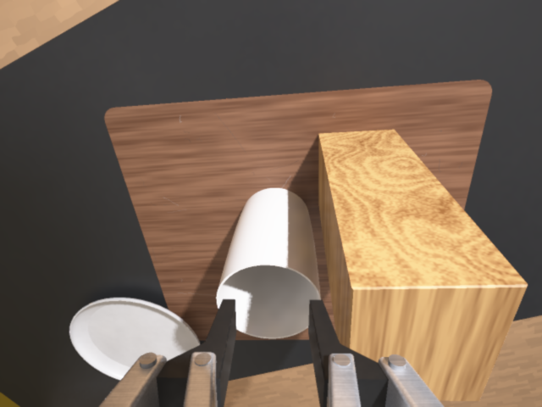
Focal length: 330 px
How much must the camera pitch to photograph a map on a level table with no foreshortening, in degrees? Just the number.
30

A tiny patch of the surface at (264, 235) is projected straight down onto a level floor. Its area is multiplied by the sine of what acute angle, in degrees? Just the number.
1

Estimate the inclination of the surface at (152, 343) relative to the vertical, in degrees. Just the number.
90

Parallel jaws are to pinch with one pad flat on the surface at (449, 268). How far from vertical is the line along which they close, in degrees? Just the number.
90

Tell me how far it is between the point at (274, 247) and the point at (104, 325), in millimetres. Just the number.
376

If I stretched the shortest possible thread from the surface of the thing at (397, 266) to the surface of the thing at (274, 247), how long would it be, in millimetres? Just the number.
9

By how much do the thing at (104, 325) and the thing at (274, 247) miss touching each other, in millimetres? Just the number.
170

